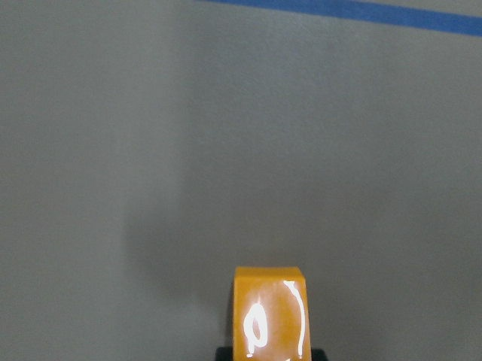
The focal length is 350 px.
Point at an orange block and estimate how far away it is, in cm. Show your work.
Location: (269, 317)
Edges: (233, 313), (307, 313)
Size in pixels = 307 - 233 = 74 px
Real size ≈ 3.1 cm
Depth = focal length * real size / size in pixels = 350 * 3.1 / 74 = 14.7 cm
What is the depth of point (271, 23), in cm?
18.1
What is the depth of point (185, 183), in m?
0.181
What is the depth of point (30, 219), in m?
0.183
